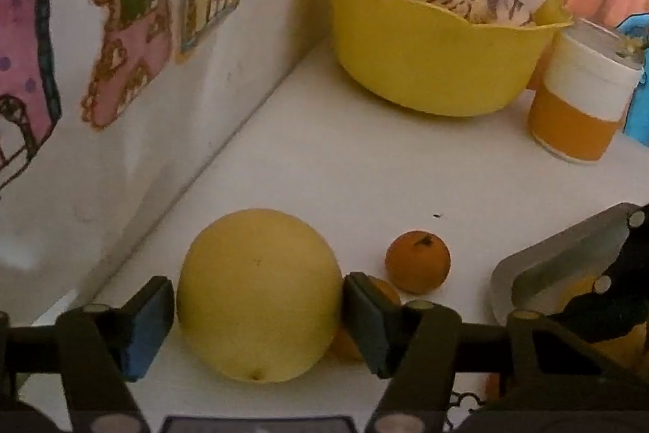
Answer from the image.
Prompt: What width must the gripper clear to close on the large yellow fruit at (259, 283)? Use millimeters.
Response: 51mm

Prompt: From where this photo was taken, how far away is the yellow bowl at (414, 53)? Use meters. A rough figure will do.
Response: 0.30m

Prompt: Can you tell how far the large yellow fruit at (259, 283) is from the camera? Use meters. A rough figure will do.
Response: 0.13m

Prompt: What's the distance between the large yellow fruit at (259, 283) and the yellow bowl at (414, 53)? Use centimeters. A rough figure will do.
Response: 22cm

